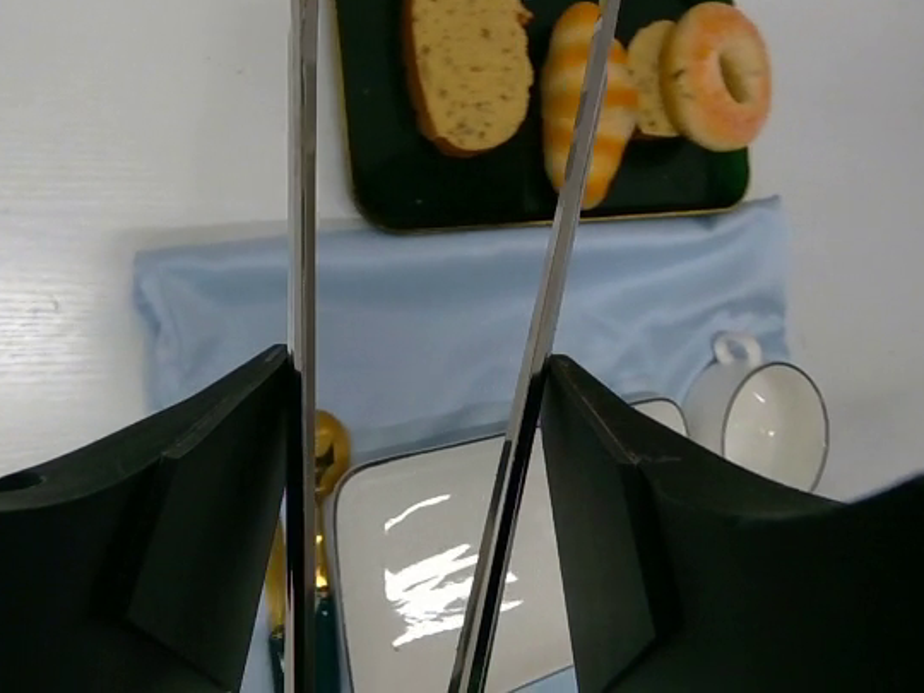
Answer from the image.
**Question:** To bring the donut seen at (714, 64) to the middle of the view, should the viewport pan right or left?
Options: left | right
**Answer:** right

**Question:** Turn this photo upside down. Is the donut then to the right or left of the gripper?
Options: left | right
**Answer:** left

